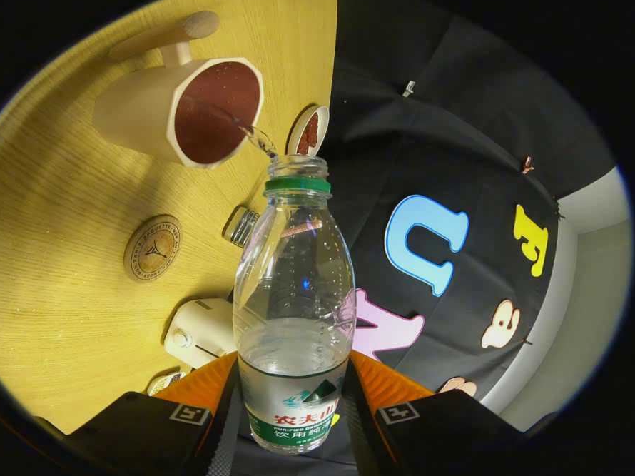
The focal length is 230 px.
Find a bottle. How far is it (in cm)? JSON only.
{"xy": [295, 295], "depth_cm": 9.5}
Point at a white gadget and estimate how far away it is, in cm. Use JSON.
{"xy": [200, 330], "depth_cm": 33.2}
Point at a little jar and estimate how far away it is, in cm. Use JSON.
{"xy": [240, 226], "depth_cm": 41.1}
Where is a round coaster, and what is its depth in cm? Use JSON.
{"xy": [153, 248], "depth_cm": 24.3}
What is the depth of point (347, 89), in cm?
73.2
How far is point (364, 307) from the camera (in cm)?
66.1
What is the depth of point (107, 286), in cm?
19.0
